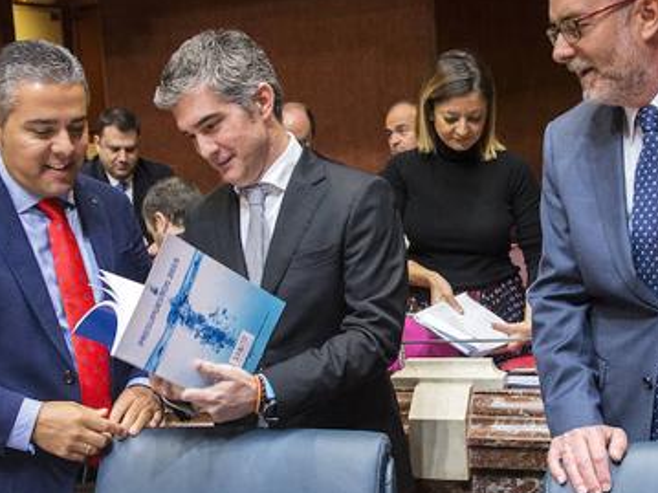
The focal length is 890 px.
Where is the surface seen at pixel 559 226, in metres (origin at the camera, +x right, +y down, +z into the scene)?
(0.33, -0.03, 1.25)

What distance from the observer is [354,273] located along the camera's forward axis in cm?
133

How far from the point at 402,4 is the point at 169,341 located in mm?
4287

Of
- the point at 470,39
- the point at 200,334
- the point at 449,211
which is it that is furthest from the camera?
the point at 470,39

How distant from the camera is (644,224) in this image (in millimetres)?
1149

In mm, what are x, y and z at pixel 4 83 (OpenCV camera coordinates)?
(-499, -252, 1417)

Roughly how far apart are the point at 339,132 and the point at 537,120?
6.82ft

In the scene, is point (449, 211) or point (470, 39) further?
point (470, 39)

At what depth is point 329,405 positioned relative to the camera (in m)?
1.40

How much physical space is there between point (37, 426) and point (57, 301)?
0.67 feet

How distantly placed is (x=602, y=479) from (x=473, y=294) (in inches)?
57.8

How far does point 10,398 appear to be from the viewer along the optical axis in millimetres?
1351

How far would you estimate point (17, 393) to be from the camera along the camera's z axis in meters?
1.38

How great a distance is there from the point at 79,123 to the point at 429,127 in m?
1.31

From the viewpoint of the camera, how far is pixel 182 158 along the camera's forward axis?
603cm

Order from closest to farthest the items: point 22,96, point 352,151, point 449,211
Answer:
point 22,96 → point 449,211 → point 352,151

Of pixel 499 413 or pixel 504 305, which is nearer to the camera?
pixel 499 413

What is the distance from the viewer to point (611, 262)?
115cm

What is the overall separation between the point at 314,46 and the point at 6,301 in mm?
4226

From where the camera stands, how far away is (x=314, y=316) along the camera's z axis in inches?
53.1

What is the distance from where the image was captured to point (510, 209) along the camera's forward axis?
251cm

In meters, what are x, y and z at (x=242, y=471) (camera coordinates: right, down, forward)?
(-0.12, 0.31, 1.23)

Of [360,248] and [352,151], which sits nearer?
[360,248]
